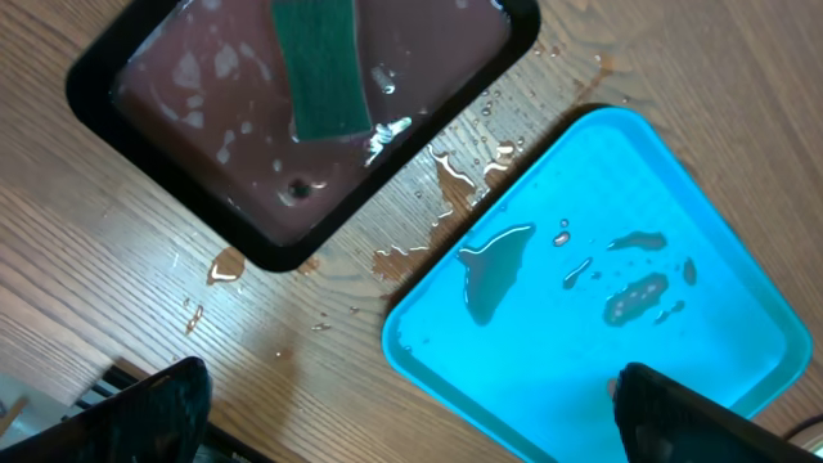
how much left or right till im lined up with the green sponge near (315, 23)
2.5 inches to the left
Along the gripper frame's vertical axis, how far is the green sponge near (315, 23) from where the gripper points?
3.0 inches up
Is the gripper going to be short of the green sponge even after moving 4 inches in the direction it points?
Yep
